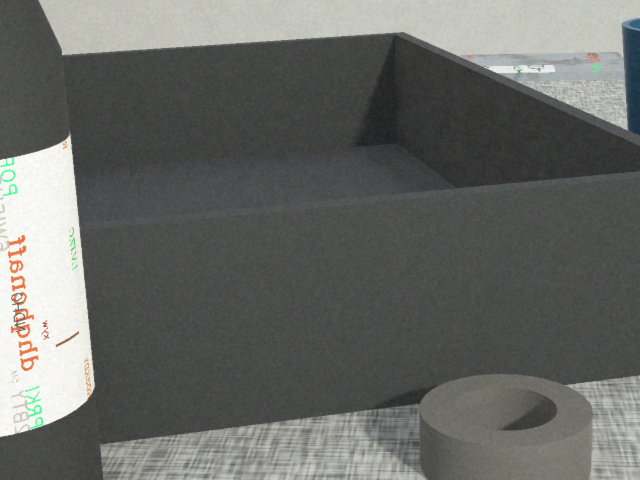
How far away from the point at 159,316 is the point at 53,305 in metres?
0.077

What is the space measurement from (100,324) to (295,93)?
16.43 inches

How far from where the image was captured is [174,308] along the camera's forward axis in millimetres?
410

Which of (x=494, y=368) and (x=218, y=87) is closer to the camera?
(x=494, y=368)

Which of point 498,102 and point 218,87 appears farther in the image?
point 218,87

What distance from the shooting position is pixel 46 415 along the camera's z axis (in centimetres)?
34.0

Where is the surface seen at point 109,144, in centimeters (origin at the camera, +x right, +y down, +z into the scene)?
(-13.3, -6.0, 78.4)

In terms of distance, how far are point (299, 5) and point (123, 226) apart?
2.827 metres

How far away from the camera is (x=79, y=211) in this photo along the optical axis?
691 millimetres

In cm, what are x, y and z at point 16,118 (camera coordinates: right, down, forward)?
(-7.7, -3.1, 31.6)

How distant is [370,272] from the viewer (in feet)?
1.382

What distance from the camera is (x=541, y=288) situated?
0.437 meters

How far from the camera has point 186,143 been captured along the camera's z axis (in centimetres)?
79.5

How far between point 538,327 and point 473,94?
24.8 cm

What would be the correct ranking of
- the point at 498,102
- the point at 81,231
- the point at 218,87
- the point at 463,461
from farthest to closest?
the point at 218,87
the point at 498,102
the point at 81,231
the point at 463,461

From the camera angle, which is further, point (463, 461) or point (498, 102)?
point (498, 102)

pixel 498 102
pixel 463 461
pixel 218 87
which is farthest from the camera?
pixel 218 87

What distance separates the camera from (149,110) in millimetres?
784

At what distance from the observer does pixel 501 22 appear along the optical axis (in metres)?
3.187

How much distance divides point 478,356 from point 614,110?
1.715 ft

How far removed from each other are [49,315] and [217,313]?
0.288ft

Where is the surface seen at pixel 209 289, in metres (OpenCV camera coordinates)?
(-0.036, 0.016, 0.410)

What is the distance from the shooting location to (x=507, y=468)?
36.5 centimetres
